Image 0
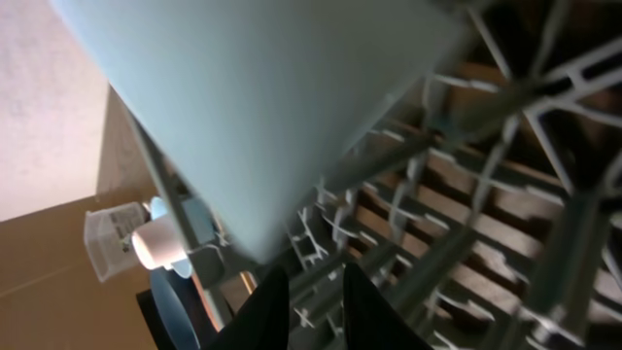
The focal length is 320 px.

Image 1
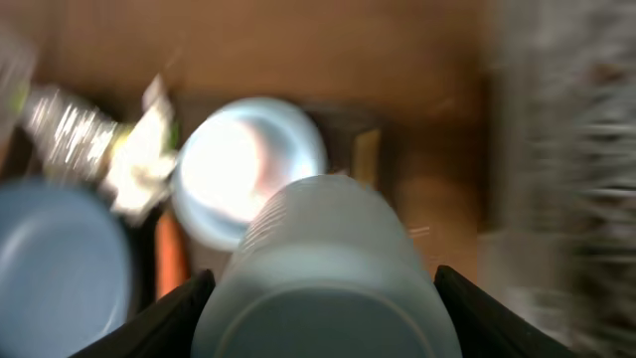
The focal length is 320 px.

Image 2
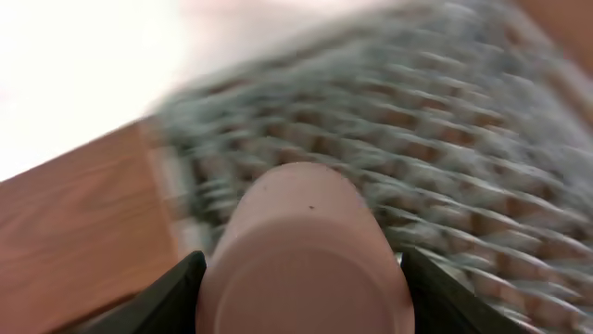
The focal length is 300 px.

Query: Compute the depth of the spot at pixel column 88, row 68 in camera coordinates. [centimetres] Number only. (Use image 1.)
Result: 37.9
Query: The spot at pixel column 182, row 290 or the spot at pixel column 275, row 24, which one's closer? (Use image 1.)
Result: spot at pixel column 182, row 290
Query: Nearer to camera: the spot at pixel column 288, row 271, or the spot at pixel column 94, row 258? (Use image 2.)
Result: spot at pixel column 288, row 271
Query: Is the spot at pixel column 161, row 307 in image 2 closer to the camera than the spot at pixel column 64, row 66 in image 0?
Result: yes
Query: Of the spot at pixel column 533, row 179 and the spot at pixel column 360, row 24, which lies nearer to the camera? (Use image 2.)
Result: spot at pixel column 533, row 179
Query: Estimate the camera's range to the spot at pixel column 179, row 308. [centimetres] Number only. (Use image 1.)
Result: 7.4
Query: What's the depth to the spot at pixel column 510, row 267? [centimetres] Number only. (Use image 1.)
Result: 26.2
